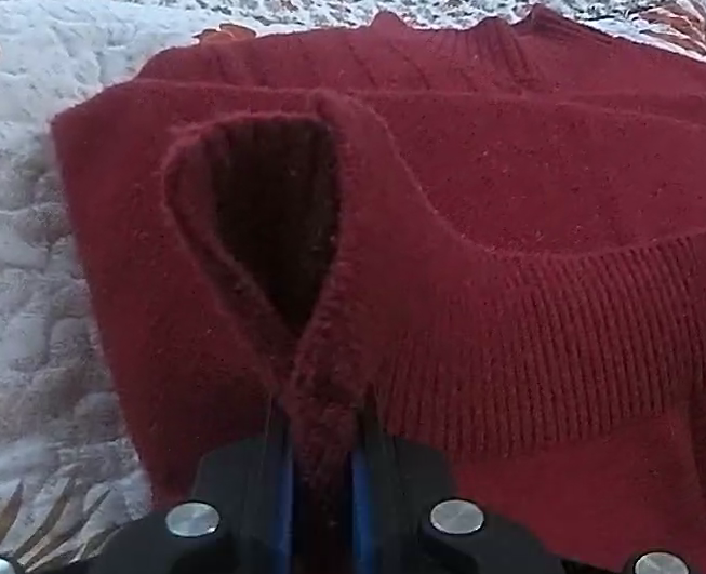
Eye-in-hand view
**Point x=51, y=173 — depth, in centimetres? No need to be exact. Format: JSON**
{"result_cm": 24}

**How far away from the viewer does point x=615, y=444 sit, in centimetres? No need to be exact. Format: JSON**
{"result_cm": 18}

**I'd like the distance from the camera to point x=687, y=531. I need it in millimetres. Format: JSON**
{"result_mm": 191}

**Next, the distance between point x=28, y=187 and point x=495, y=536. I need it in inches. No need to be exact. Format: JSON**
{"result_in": 9}

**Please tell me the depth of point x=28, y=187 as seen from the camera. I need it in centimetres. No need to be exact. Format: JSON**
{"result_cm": 23}

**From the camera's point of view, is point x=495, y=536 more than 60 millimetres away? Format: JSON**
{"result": true}

